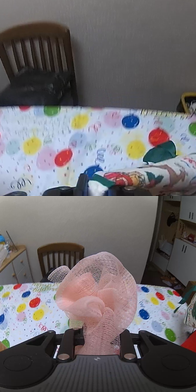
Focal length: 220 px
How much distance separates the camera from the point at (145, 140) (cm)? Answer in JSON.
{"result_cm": 39.9}
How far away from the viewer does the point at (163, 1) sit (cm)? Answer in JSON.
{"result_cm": 90.9}
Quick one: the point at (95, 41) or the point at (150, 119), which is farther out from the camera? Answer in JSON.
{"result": "point at (95, 41)"}
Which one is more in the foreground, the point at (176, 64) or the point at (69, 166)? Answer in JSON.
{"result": "point at (69, 166)"}
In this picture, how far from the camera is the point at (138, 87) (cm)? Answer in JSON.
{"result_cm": 121.3}
